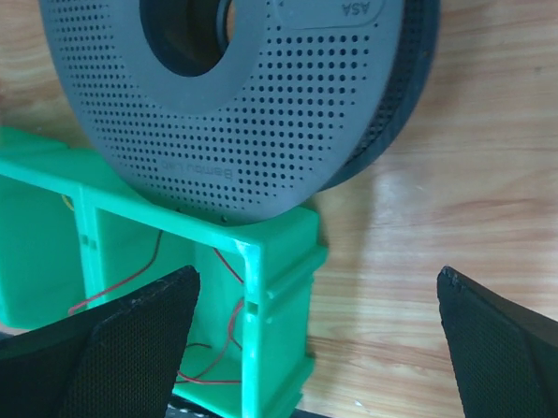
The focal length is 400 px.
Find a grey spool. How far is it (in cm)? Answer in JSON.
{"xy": [235, 123], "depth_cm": 18.0}
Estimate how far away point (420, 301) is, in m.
0.241
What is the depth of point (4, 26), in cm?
33.1
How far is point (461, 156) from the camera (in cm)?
20.7
